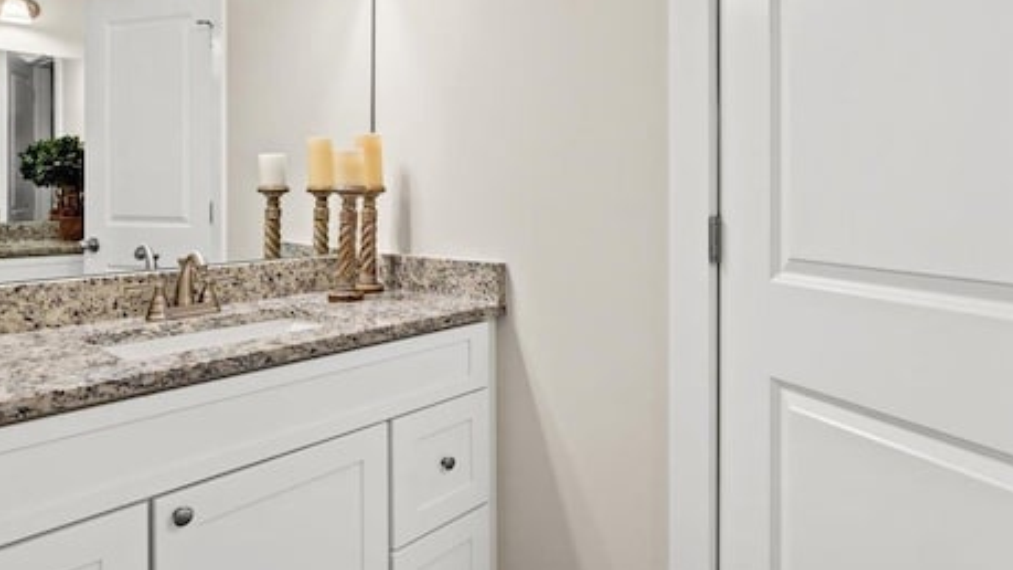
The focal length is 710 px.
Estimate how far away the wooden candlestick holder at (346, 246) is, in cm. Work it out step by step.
Endpoints: (346, 189), (345, 302)
Real size ≈ 30.7 cm
Size in pixels = √((346 − 345)² + (302 − 189)²) = 113 px
Distance from the camera = focal length × real size / size in pixels = 710 × 30.7 / 113 = 192.9 cm
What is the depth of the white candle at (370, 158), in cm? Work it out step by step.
Endpoints: (368, 132), (375, 190)
Real size ≈ 16.2 cm
Size in pixels = √((375 − 368)² + (190 − 132)²) = 58 px
Distance from the camera = focal length × real size / size in pixels = 710 × 16.2 / 58 = 198.3 cm
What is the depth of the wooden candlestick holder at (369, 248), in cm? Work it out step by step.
Endpoints: (368, 189), (370, 293)
Real size ≈ 28.5 cm
Size in pixels = √((370 − 368)² + (293 − 189)²) = 104 px
Distance from the camera = focal length × real size / size in pixels = 710 × 28.5 / 104 = 194.6 cm
